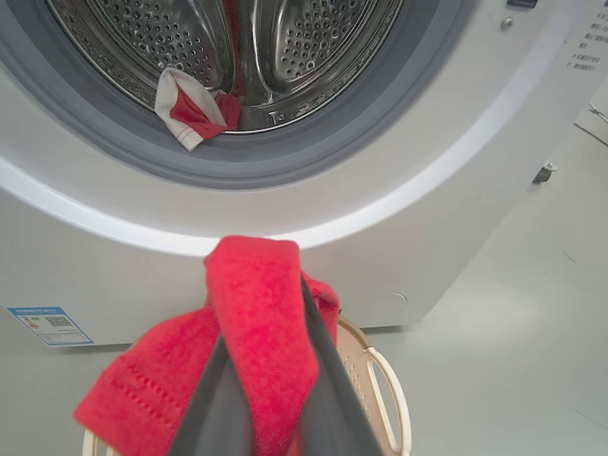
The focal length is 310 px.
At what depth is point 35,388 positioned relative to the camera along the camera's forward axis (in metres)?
0.387

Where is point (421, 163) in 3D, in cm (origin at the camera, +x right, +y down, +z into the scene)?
(10.8, -5.9, 29.7)

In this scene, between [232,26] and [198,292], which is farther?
[232,26]

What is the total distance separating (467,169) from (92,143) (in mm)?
319

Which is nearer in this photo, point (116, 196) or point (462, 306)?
point (116, 196)

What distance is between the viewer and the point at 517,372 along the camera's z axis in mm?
512

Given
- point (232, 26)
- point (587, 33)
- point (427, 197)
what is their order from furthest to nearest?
point (232, 26) > point (427, 197) > point (587, 33)

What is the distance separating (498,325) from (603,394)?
17.9 cm

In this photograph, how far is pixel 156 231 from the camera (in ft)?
0.976

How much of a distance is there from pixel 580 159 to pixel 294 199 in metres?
1.269

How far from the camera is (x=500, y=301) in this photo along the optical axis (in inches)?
24.38

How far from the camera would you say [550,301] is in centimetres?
63.4

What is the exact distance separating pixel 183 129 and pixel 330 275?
22.6 cm

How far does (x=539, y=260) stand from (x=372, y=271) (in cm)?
55.6

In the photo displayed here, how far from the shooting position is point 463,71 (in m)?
0.243

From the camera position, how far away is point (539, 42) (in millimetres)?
231

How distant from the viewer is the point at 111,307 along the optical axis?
0.351m

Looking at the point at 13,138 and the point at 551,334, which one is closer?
the point at 13,138

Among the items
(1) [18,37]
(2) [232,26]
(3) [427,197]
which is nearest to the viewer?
(1) [18,37]

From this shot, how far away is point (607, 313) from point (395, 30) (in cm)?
73.4

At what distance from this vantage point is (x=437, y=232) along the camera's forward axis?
1.143ft

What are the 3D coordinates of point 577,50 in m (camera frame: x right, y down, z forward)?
(0.192, -0.125, 0.227)

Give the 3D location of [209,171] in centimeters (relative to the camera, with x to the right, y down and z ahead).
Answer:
(-8.2, -4.9, 26.6)
